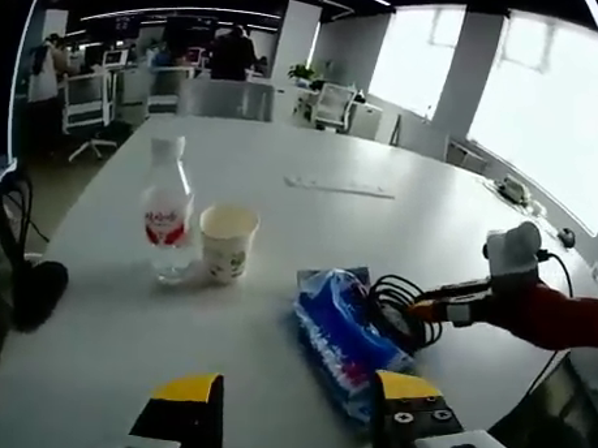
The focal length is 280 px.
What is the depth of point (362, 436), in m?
0.22
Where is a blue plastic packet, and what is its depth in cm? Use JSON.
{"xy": [348, 349], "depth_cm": 26.6}
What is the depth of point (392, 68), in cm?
336.1
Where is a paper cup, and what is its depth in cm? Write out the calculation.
Position in the image: (227, 225)
Edge pixels: (229, 205), (229, 283)
Apparent size = 283 - 205 = 78 px
Physical size ~ 9.5 cm
Distance = focal length * physical size / apparent size = 280 * 9.5 / 78 = 34.1 cm
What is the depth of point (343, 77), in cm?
455.1
